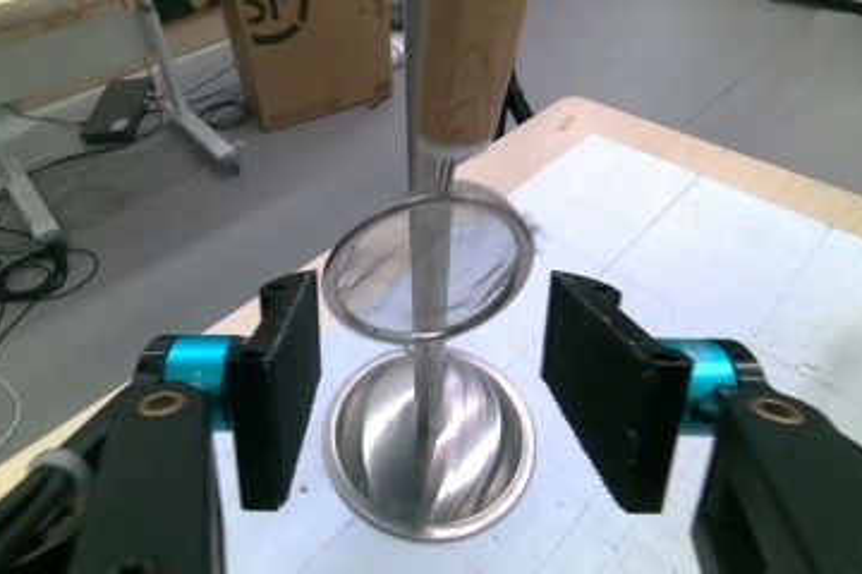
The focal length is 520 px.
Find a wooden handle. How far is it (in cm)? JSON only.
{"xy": [470, 27], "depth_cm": 15.3}
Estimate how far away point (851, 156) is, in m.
1.614
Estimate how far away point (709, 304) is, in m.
0.436
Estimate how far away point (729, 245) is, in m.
0.483
